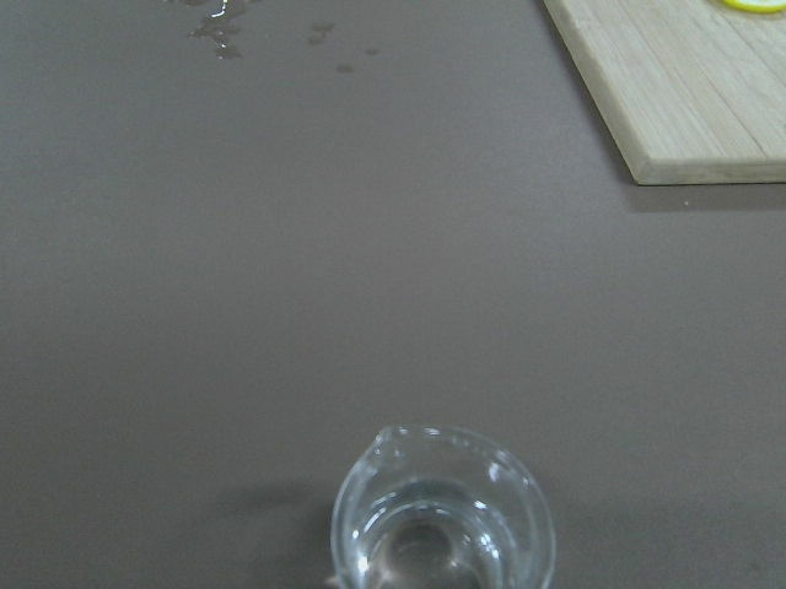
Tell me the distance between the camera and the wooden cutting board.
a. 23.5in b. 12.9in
b
